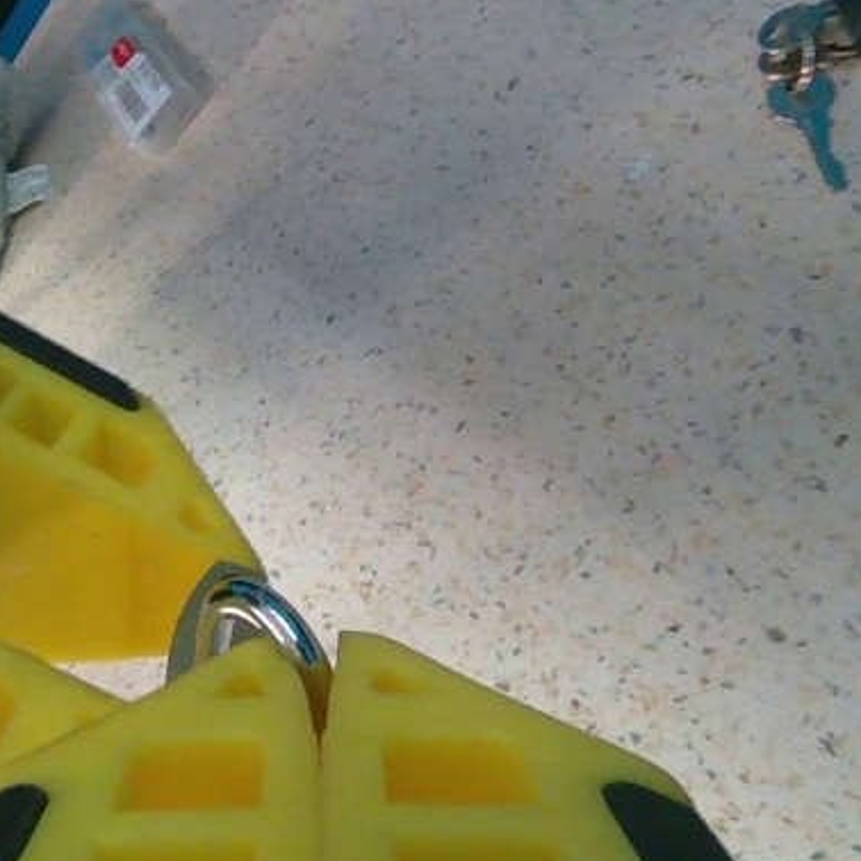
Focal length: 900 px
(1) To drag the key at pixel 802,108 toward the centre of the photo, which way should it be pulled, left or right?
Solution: left
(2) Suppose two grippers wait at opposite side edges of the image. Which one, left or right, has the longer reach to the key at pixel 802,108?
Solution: left
